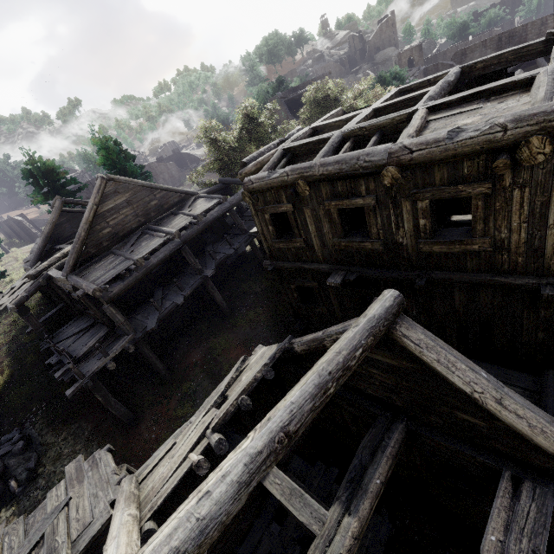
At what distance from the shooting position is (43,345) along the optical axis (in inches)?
614

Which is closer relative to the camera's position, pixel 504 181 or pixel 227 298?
pixel 504 181

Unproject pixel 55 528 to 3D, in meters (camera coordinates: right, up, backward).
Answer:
(-5.17, -5.88, -6.47)

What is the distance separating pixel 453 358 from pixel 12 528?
11351mm

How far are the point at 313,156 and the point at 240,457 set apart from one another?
27.5 ft

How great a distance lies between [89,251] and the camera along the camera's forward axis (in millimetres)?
13609

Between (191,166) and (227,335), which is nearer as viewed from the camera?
(227,335)

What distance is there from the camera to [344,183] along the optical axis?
6543 millimetres

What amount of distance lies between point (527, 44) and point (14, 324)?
32403mm

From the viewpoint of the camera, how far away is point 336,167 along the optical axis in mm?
6309

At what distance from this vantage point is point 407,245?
6.46m

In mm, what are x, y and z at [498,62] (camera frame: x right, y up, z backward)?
(6762, 6550, -8469)

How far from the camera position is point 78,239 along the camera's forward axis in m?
13.1

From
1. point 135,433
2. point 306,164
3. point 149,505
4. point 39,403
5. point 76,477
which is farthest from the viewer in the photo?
point 39,403

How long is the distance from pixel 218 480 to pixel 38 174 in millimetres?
41145

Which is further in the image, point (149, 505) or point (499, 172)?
point (149, 505)

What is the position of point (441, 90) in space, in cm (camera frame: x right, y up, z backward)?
(454, 513, -762)

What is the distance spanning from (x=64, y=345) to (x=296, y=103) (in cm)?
3887

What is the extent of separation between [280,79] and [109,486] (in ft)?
145

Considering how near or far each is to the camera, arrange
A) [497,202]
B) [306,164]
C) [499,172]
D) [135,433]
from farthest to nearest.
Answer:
1. [135,433]
2. [306,164]
3. [497,202]
4. [499,172]

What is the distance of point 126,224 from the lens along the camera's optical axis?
14766 mm

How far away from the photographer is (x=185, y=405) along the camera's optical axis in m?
12.9

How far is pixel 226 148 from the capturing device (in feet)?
60.7
